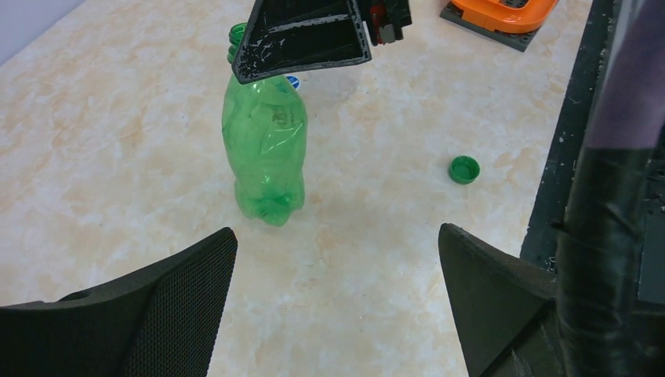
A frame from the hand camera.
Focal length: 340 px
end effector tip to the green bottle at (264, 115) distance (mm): 118
